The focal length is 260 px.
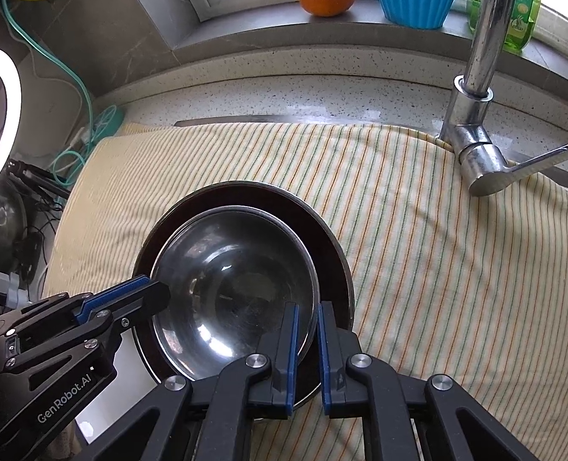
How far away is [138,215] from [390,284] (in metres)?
0.278

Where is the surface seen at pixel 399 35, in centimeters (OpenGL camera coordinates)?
(13.8, 25.0, -23.9)

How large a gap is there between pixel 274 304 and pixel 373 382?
96 mm

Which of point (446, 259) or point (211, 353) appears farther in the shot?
point (446, 259)

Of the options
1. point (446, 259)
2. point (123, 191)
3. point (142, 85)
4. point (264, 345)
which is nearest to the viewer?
point (264, 345)

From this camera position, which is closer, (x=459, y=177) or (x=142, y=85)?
(x=459, y=177)

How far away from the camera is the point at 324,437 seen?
0.152m

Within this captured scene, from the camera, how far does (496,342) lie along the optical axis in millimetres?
138

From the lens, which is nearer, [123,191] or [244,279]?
[244,279]

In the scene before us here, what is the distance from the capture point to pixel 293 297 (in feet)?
0.476

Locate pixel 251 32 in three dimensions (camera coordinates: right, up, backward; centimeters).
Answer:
(-5.4, 29.1, -30.3)

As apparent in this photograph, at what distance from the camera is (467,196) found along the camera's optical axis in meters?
0.184

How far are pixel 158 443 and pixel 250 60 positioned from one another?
0.432 metres

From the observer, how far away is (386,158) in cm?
22.1

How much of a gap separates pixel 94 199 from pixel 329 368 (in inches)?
16.56

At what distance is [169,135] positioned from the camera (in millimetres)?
325

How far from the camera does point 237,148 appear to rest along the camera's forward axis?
274mm

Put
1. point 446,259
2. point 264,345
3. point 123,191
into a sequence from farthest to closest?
1. point 123,191
2. point 446,259
3. point 264,345

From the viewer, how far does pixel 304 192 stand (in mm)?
228

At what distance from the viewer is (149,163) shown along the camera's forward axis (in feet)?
1.031

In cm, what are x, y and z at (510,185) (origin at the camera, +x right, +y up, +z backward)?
(21.1, 4.6, -17.6)

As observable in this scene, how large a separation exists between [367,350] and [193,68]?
480 mm

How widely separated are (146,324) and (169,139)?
0.264 m
